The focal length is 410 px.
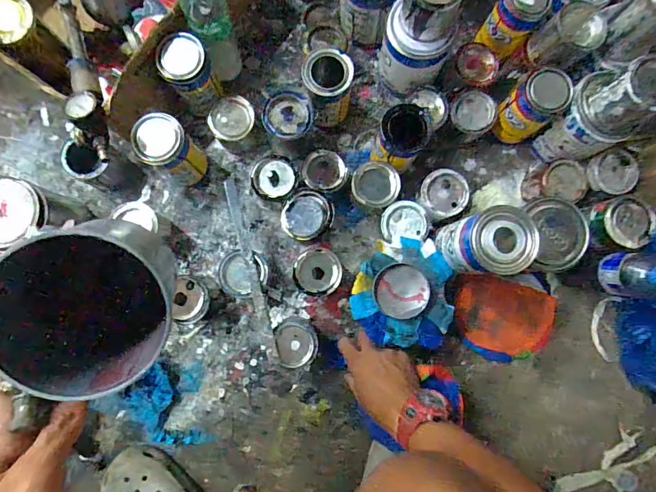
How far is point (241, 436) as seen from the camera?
0.67 m

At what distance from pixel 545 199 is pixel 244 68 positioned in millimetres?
520

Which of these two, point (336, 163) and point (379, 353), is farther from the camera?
point (336, 163)

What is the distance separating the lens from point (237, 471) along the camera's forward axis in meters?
0.66

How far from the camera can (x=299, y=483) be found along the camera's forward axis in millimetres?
662

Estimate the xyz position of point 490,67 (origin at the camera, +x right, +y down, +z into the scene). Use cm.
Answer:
(25.8, -28.3, 65.5)

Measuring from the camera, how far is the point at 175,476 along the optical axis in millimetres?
618

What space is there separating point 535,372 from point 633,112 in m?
0.42

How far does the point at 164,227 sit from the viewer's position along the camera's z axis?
26.76 inches

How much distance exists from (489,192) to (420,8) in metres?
0.32

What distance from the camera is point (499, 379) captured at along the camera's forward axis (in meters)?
0.69

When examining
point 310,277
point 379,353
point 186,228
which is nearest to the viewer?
point 379,353

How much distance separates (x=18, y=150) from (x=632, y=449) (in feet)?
3.66

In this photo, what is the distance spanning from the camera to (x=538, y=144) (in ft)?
2.28

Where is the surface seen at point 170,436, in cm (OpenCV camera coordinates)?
(-24.9, 30.1, 65.2)

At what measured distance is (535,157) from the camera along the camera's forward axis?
0.70m

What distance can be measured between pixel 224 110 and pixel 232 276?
259mm

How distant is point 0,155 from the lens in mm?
687

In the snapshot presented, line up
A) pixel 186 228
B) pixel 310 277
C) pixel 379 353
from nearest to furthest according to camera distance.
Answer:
pixel 379 353, pixel 310 277, pixel 186 228

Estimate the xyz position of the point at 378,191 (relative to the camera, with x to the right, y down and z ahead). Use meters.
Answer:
(0.088, -0.094, 0.713)

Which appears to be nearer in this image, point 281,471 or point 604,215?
point 604,215

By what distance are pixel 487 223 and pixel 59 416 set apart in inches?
18.03

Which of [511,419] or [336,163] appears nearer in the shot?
[336,163]
